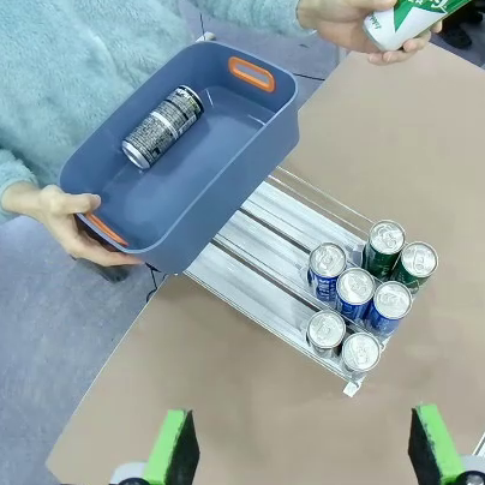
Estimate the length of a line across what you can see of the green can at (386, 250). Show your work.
Real size ~ 4.6 cm
Opposite edges: (367, 242), (398, 255)
Apparent size = sqrt((398 - 367)**2 + (255 - 242)**2) = 34 px
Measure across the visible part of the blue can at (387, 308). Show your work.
Real size ~ 4.7 cm
Opposite edges: (373, 303), (406, 315)
Apparent size = sqrt((406 - 373)**2 + (315 - 303)**2) = 35 px
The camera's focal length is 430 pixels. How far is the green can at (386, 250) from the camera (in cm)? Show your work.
Distance = focal length * real size / apparent size = 430 * 4.6 / 34 = 58.2 cm
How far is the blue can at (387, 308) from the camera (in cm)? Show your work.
Distance = focal length * real size / apparent size = 430 * 4.7 / 35 = 57.7 cm
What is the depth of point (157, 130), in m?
0.54
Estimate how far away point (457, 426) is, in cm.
64.5
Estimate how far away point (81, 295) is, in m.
1.66
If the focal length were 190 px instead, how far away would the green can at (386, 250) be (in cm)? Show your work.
Distance = focal length * real size / apparent size = 190 * 4.6 / 34 = 25.7 cm
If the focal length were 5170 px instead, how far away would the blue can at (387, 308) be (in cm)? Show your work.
Distance = focal length * real size / apparent size = 5170 * 4.7 / 35 = 694.3 cm
